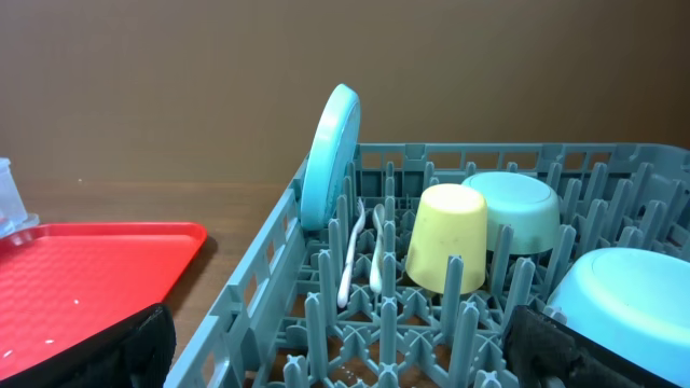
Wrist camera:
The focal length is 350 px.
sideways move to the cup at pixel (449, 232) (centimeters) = right 9
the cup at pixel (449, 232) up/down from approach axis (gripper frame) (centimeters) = down 8
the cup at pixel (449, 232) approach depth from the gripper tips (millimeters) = 187
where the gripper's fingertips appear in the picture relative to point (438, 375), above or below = above
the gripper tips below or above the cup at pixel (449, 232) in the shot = below
